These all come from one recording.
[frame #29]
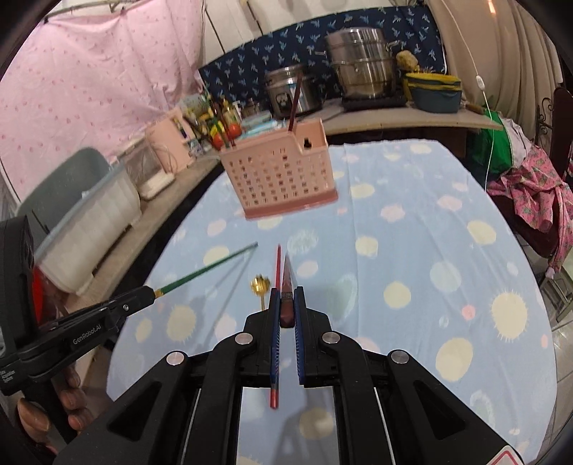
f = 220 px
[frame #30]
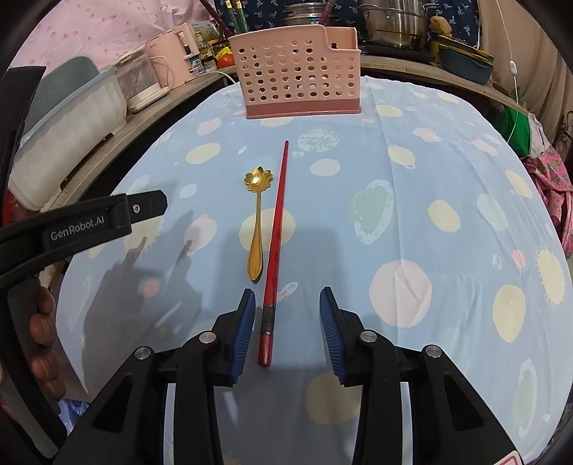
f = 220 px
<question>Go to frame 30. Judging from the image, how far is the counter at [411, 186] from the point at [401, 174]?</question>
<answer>19 mm</answer>
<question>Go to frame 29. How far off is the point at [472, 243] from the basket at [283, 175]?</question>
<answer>326 mm</answer>
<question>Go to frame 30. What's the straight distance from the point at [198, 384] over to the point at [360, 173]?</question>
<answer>211 mm</answer>
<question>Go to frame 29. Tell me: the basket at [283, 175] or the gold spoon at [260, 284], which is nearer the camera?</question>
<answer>The gold spoon</answer>
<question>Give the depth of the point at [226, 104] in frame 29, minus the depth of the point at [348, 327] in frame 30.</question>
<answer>972 mm</answer>
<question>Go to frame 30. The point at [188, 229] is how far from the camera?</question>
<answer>199 mm</answer>
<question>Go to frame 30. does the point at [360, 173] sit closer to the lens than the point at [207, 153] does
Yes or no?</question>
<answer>Yes</answer>
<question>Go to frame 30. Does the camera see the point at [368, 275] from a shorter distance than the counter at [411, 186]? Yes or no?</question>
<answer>Yes</answer>
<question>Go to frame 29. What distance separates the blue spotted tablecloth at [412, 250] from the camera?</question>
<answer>268 mm</answer>
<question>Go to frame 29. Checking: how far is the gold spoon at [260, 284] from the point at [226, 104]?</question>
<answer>1167 mm</answer>
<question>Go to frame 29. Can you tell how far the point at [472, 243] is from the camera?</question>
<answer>237 mm</answer>
